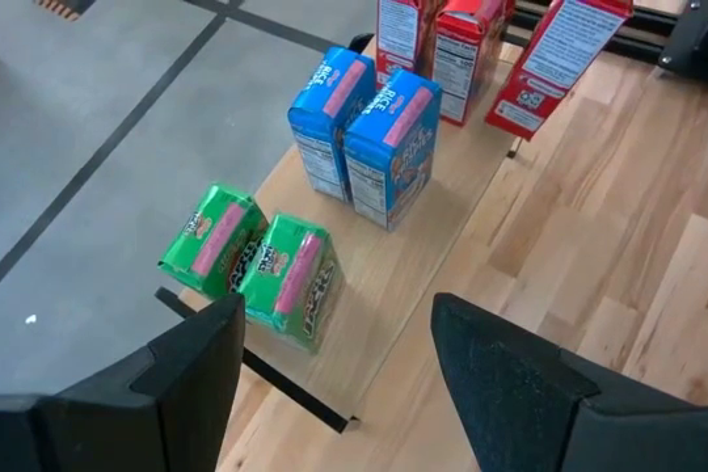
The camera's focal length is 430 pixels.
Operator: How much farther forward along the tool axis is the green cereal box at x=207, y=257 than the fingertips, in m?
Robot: 0.169 meters
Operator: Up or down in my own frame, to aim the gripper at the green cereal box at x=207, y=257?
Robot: down
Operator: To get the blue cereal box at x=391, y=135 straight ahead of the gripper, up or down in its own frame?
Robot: up
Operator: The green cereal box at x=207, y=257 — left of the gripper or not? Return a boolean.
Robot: true
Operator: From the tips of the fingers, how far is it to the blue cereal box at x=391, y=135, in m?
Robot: 0.214 meters
